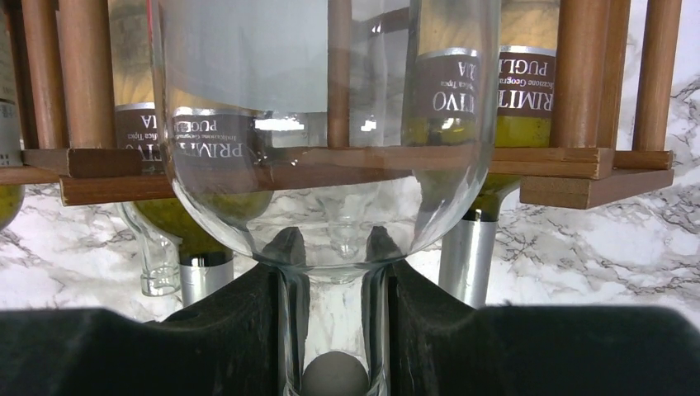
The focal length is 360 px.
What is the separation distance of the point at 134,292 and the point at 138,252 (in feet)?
0.140

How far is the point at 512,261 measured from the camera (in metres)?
0.346

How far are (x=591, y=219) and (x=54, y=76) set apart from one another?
419 millimetres

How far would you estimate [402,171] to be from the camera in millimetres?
87

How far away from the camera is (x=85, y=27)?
0.108 metres

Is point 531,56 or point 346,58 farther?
point 531,56

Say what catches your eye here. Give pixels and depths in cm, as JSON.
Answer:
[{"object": "reddish-brown wooden lattice wine rack", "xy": [569, 169], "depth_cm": 10.5}]

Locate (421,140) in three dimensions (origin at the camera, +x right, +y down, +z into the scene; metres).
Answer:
(0.017, -0.015, 0.088)

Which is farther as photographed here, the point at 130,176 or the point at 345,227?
the point at 130,176

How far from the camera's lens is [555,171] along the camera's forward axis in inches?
4.23

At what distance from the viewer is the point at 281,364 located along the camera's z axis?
0.344 ft

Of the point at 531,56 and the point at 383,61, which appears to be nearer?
the point at 383,61

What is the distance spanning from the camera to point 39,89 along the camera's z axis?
18.2 centimetres

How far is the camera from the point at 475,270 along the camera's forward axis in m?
0.195

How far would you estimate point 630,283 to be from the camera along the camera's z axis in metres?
0.345

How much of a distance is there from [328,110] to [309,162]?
0.012m

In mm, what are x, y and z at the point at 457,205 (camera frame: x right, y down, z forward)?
(29, 1, 99)

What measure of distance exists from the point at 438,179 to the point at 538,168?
40 millimetres
